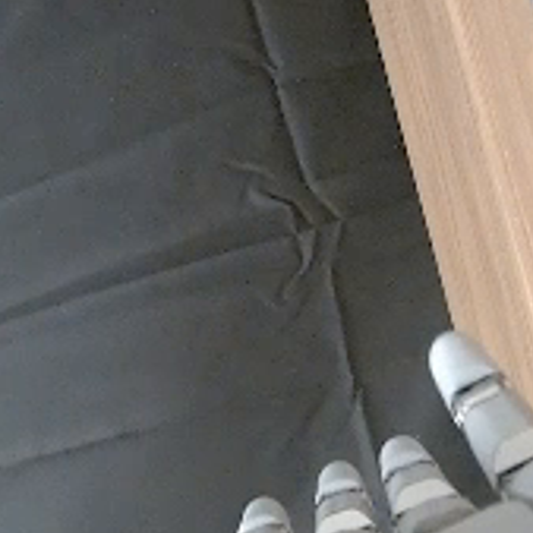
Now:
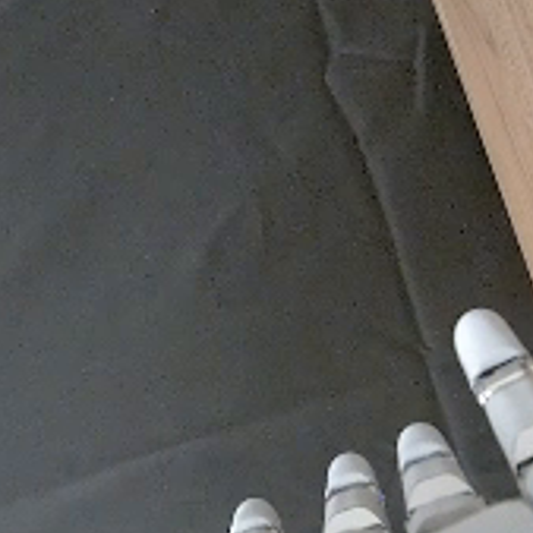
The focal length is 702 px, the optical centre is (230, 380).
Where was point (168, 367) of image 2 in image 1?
[31, 98]
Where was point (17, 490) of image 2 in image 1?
out of view
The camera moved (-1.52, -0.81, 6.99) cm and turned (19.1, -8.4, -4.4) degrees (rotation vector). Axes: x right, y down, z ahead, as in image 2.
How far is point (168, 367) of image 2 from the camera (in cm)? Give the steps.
In image 1: (31, 98)
Lens distortion: small, but non-square pixels can throw off triangulation
Depth by eye ≈ 55.2 cm
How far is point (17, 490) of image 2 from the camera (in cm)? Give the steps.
In image 1: out of view, so can't triangulate
Depth by eye ≈ 54.1 cm
